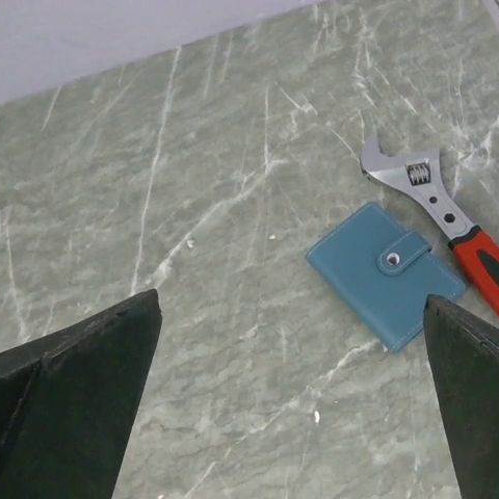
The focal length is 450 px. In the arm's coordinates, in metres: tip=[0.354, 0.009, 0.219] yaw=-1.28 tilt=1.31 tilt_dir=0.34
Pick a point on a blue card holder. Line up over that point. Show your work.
Blue card holder: at (373, 260)
Spot straight below the gripper: (357, 389)
Gap right in the picture ≈ 0.020 m
Gap up in the picture ≈ 0.093 m
Picture right, in the arm's axes = (cos(yaw), sin(yaw)) = (cos(-1.28), sin(-1.28)) = (0.287, -0.958)
Picture up, in the arm's axes = (-sin(yaw), cos(yaw)) = (0.958, 0.287)
Move = gap right · picture right + gap up · picture up = 0.020 · (0.287, -0.958) + 0.093 · (0.958, 0.287) = (0.095, 0.008) m
Target = tip + move = (0.354, 0.009) + (0.095, 0.008) = (0.449, 0.017) m
Distance to move = √(0.095² + 0.008²) = 0.095 m
Lined up already (within 0.02 m)? 0.095 ≥ 0.02, so no
